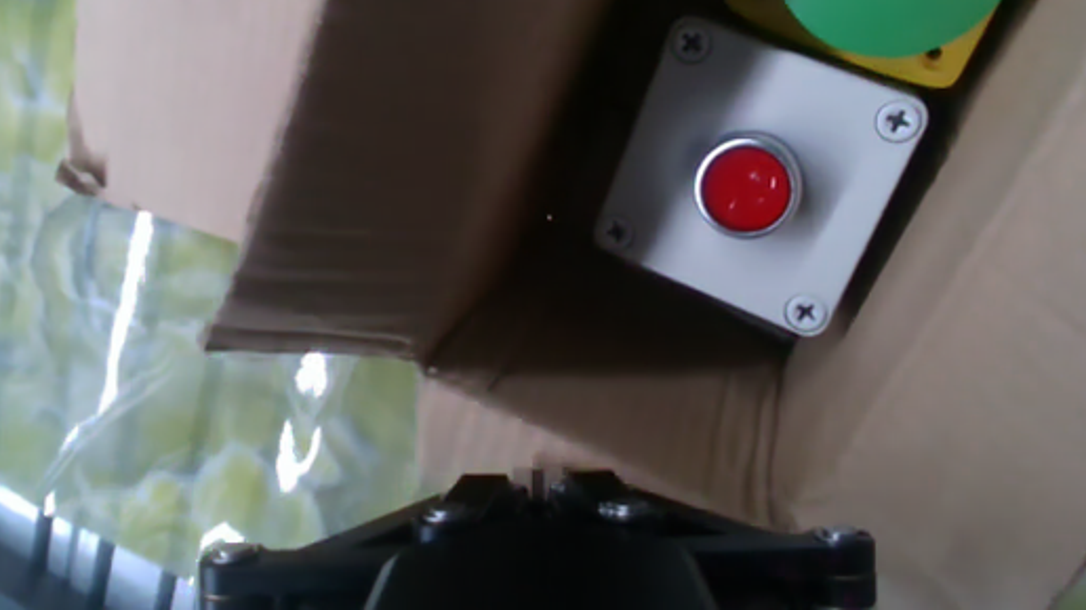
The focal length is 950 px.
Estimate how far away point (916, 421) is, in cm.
20.5
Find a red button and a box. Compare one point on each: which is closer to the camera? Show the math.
Red button: at (748, 181), depth ≈ 24.8 cm
Box: at (962, 428), depth ≈ 19.8 cm
Compare the depths: 19.8 < 24.8
Answer: box
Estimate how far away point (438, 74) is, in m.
0.201
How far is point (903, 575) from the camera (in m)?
0.205
